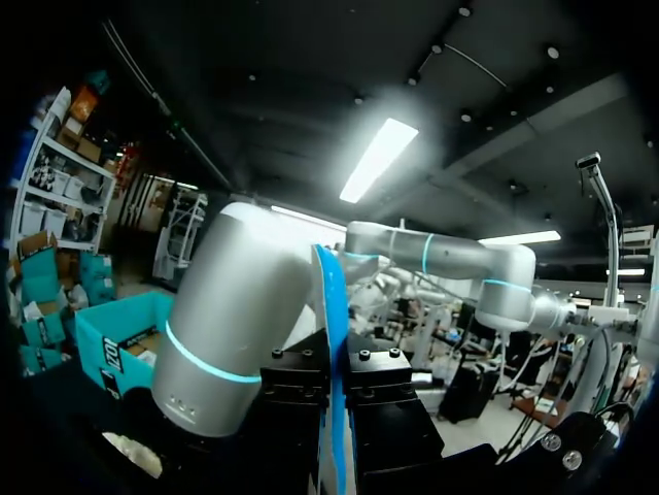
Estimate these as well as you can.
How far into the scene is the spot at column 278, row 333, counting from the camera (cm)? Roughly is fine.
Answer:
That's 14 cm.
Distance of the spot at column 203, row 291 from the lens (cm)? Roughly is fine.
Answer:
11 cm or so.
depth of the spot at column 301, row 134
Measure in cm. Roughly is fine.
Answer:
Its depth is about 275 cm.
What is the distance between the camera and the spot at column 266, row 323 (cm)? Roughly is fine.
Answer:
Around 13 cm.
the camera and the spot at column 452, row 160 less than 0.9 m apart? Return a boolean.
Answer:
False
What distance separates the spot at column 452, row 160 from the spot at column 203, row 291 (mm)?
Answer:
2621 mm
